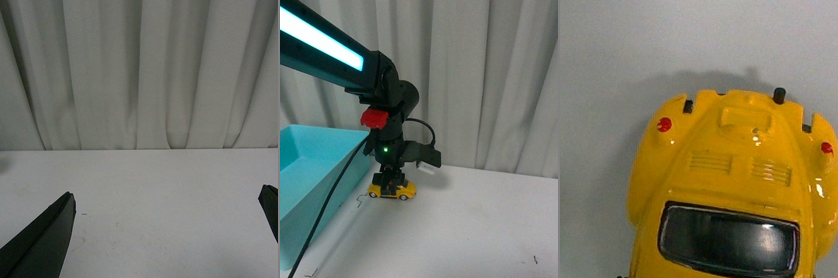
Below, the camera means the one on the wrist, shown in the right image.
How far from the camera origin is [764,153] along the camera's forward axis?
0.08 metres

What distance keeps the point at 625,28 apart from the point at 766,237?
5.9 cm

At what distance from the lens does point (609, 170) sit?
0.377ft

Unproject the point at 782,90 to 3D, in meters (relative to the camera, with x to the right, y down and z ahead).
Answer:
(0.017, -0.010, 0.090)

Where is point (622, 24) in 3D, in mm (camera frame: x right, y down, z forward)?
(-18, -27, 102)

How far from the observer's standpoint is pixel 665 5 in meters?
0.10

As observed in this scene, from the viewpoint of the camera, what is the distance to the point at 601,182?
0.12 meters

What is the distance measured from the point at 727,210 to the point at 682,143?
0.02m

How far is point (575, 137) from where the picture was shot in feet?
0.37

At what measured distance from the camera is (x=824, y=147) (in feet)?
0.28

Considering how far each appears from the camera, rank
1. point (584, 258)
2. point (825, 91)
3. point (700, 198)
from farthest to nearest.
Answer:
point (584, 258) > point (825, 91) > point (700, 198)

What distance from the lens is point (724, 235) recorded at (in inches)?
2.95

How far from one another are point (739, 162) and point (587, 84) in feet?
0.16

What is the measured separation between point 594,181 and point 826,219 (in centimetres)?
6.3

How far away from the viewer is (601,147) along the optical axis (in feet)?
0.37

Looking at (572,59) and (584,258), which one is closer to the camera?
(572,59)

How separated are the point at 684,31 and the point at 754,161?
3.8 cm

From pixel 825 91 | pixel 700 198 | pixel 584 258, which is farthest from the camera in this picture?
pixel 584 258

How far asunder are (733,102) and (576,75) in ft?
0.15

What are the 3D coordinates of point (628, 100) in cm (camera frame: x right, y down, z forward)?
(-1.8, -0.9, 10.8)

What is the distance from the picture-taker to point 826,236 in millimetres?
86

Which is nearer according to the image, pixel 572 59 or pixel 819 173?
pixel 819 173
